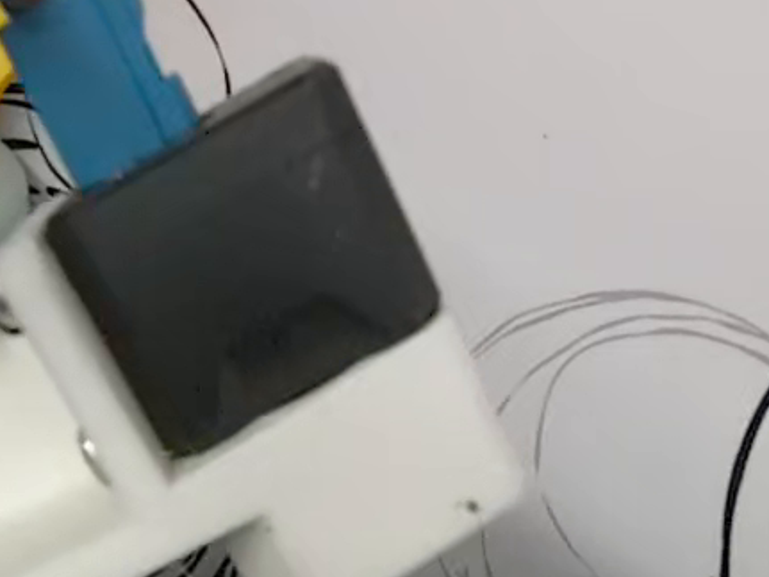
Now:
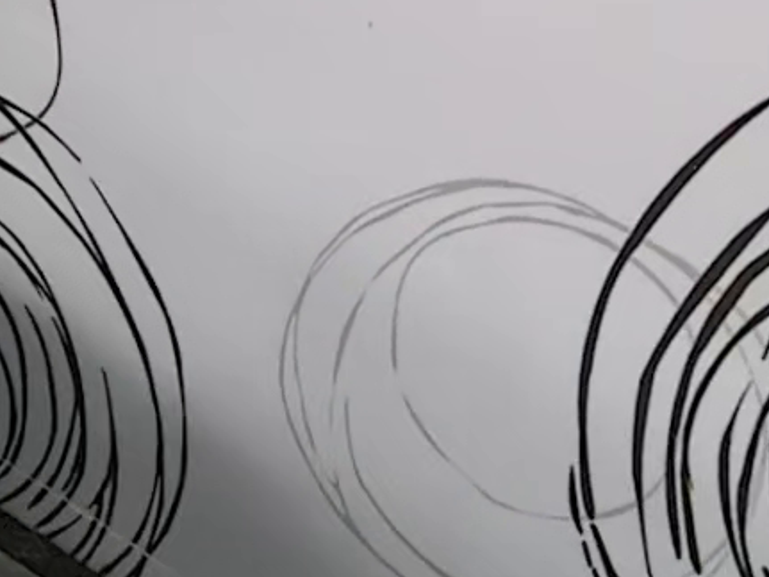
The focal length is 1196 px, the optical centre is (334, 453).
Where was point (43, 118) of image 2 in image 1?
hidden
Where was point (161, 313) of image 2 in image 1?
hidden
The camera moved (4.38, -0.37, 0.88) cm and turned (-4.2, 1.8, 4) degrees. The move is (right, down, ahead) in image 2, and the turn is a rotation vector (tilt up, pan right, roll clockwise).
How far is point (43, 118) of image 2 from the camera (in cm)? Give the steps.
Same point in image 1: hidden, so can't triangulate
Depth by eye ≈ 52.9 cm
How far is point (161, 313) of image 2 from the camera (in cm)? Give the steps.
Same point in image 1: hidden, so can't triangulate
Depth by eye ≈ 54.7 cm
